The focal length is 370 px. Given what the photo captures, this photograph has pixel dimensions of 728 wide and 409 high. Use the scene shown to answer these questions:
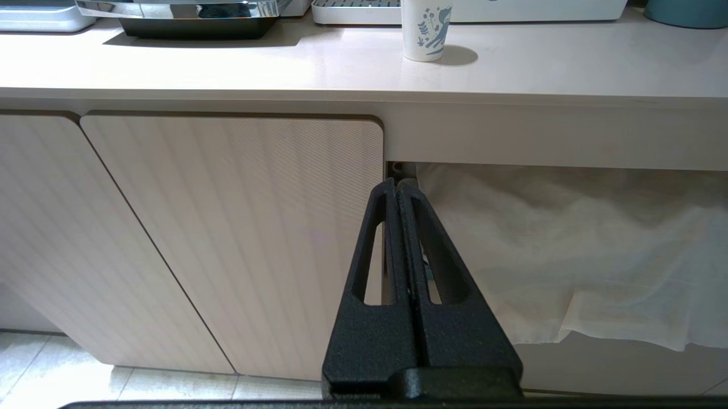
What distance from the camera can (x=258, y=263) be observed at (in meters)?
0.66

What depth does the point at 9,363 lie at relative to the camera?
3.692ft

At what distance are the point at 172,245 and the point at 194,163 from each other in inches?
8.25

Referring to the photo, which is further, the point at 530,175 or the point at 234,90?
the point at 530,175

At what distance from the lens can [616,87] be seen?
422 mm

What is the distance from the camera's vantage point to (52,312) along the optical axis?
88.9 centimetres

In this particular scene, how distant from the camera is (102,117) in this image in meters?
0.47

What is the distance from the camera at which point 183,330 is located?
87.4 centimetres

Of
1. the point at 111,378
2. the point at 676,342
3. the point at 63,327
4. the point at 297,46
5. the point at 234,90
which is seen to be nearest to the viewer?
the point at 234,90

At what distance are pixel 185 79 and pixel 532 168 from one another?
24.96 inches

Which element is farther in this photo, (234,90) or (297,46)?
(297,46)

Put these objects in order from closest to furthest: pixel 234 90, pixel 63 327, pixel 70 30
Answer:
1. pixel 234 90
2. pixel 70 30
3. pixel 63 327

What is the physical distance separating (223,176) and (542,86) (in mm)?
430

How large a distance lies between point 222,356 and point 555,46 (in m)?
0.99

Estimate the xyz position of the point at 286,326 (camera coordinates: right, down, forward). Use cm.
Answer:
(-17.5, 26.1, 81.1)

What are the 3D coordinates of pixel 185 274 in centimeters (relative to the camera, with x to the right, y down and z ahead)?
(-34.5, 12.7, 70.4)

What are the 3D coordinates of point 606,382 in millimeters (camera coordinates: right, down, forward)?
(605, 440, 920)

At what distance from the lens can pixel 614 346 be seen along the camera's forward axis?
2.598 feet

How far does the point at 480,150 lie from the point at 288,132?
0.812 feet

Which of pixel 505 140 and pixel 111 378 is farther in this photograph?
pixel 111 378

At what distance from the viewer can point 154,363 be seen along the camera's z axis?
3.416 feet

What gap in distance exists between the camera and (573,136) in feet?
1.48

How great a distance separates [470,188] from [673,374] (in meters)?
0.69
